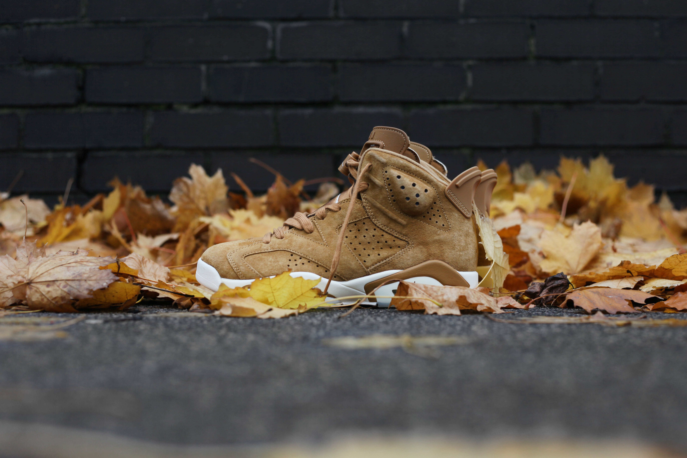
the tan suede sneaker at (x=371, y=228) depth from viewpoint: 72 cm
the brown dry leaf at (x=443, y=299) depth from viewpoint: 65 cm
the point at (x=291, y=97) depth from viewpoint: 121 cm
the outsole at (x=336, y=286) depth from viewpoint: 72 cm
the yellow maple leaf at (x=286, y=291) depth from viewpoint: 65 cm
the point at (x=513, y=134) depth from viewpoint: 122 cm
